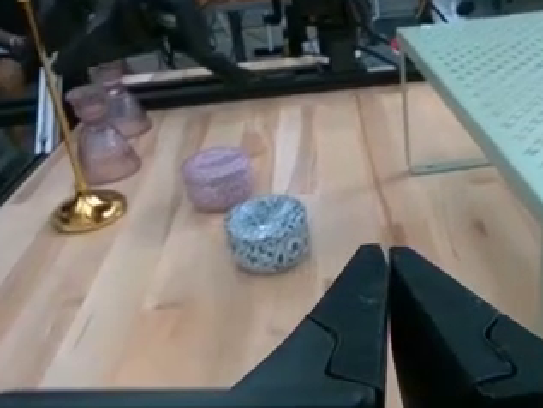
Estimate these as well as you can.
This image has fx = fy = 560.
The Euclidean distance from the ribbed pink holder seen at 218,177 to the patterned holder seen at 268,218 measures 98 millimetres.
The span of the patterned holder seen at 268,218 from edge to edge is 56 millimetres.
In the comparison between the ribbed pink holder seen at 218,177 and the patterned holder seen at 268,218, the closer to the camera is the patterned holder.
